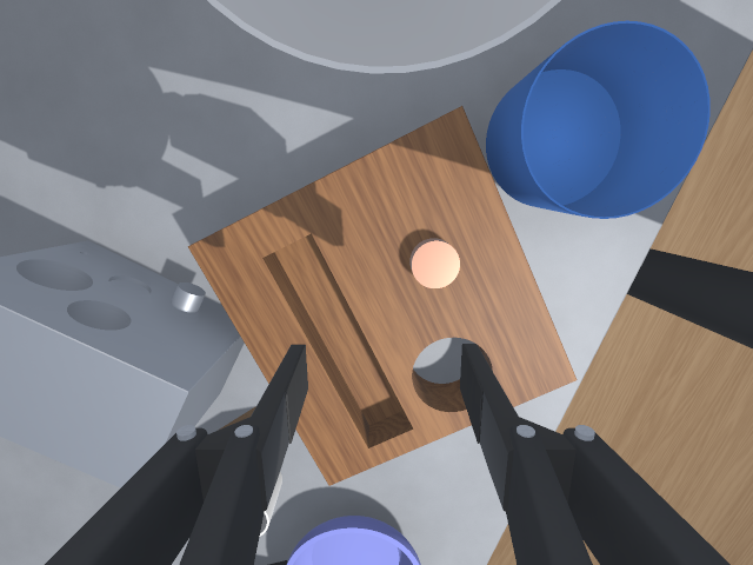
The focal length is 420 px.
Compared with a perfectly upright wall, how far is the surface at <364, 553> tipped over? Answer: 90 degrees.
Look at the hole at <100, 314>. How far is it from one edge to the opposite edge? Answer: 0.031 metres.
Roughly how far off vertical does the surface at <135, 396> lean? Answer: 90 degrees.
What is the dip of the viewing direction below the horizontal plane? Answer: 77 degrees.
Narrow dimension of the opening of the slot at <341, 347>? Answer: 0.035 metres.
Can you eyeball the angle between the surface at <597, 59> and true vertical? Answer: 1 degree.
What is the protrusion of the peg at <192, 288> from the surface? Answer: 0.013 metres.
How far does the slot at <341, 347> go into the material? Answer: 0.030 metres.
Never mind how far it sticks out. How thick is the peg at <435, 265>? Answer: 0.029 metres.
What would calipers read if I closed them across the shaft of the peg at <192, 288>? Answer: 0.018 metres.
